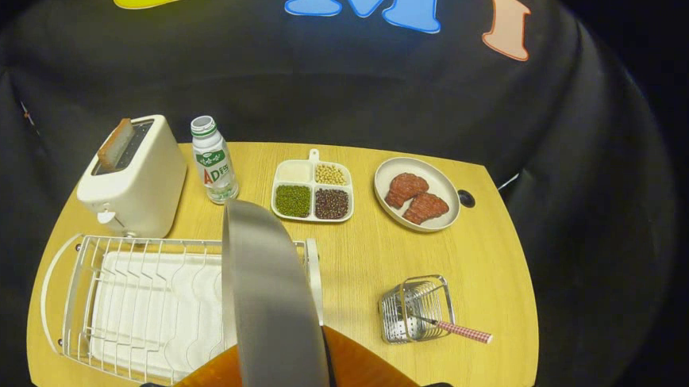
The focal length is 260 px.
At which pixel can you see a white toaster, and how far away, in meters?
(134,175), 0.275 meters

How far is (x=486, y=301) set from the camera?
41.6 cm

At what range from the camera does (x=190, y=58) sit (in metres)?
0.412

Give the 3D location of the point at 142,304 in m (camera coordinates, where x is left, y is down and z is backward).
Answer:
(0.313, 0.191, -0.280)

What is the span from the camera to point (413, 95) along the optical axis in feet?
1.994

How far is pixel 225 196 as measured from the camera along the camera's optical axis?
0.437 m

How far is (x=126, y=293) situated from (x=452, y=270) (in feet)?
1.946

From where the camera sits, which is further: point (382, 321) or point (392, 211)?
point (392, 211)

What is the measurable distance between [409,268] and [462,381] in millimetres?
270

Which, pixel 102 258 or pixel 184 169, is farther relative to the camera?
pixel 184 169

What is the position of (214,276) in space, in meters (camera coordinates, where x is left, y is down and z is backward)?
(0.199, 0.144, -0.346)

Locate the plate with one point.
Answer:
(273, 330)

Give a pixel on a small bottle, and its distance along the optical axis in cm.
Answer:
(213, 161), 36.6 cm

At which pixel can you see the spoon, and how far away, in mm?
(456, 327), 264 mm

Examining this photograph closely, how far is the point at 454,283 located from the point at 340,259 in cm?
22.8

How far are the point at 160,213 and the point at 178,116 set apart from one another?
334 mm

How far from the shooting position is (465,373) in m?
0.309

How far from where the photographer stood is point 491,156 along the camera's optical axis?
32.42 inches

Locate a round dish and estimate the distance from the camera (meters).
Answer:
(417, 193), 0.553 meters

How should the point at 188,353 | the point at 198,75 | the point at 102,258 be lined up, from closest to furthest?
the point at 188,353 → the point at 102,258 → the point at 198,75

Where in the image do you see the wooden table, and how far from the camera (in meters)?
(483,282), 0.446 meters

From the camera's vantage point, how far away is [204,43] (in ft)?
1.287

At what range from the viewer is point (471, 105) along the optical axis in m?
0.639
